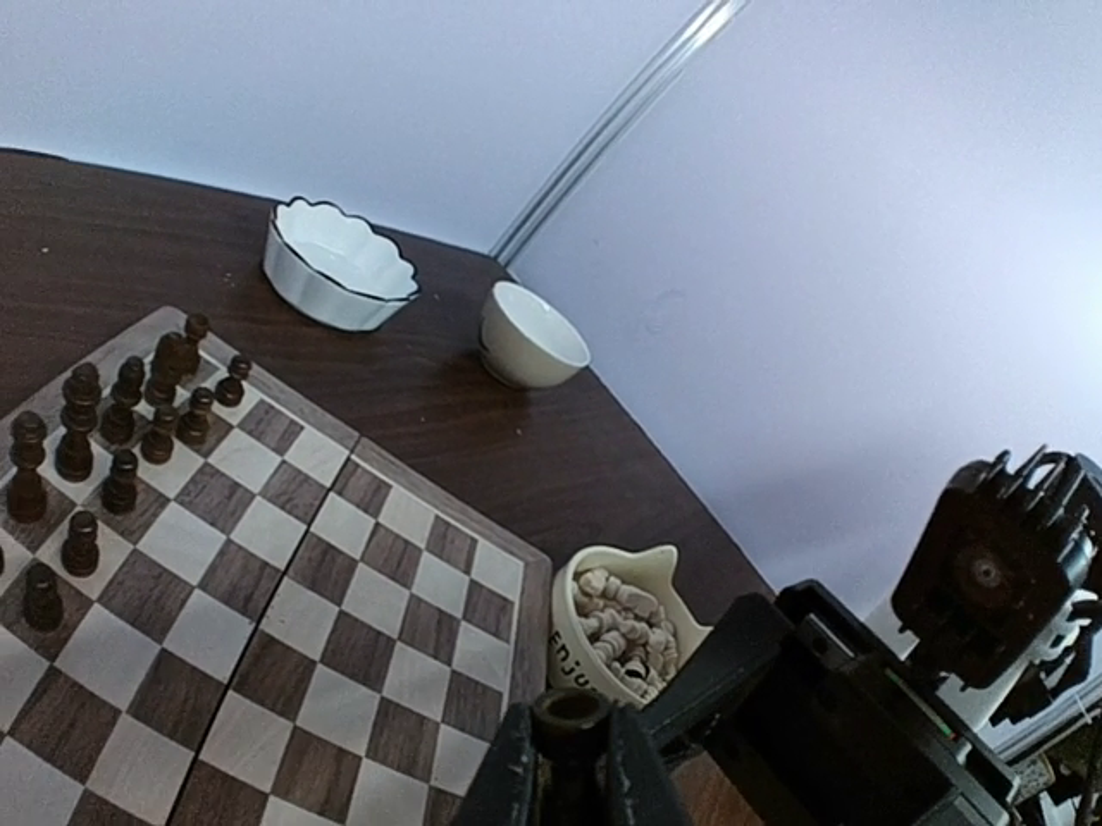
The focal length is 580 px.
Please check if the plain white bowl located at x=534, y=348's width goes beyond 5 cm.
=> yes
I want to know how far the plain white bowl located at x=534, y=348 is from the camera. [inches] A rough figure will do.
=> ~20 in
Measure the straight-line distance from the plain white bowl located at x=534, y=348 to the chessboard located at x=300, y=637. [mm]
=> ~339 mm
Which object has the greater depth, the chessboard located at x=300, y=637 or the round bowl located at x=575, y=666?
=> the round bowl
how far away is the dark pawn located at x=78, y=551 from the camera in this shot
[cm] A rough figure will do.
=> ~15 cm
